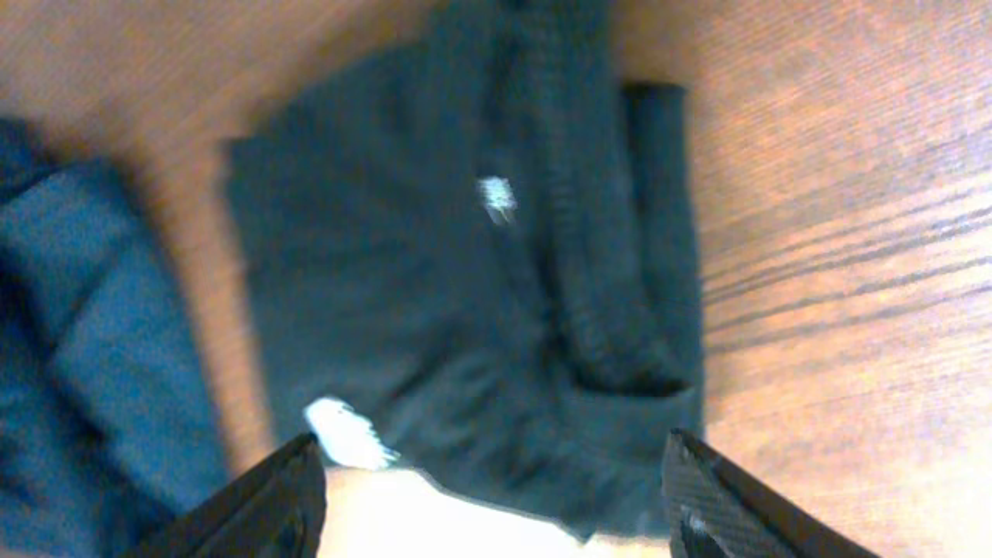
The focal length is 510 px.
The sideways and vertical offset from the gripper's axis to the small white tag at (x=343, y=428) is 0.061 m to the left and 0.070 m down.
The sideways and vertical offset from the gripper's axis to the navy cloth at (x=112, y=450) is 0.208 m to the left and 0.129 m down.
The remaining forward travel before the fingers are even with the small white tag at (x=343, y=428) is 0.084 m.
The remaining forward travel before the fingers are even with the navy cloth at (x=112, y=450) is 0.130 m.
